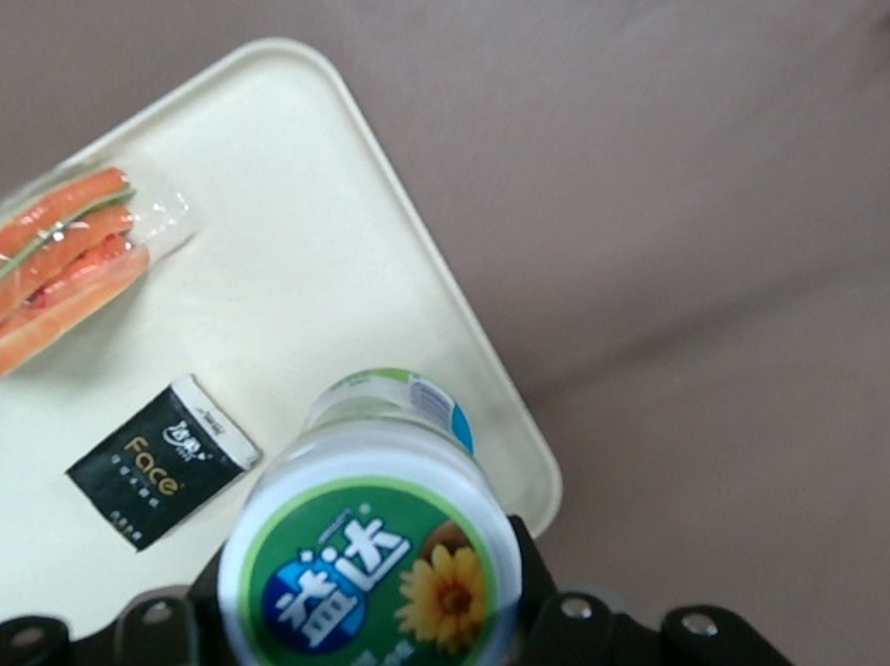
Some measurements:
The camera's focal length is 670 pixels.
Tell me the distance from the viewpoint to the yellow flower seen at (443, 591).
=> approx. 116mm
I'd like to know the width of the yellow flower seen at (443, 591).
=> approx. 15mm
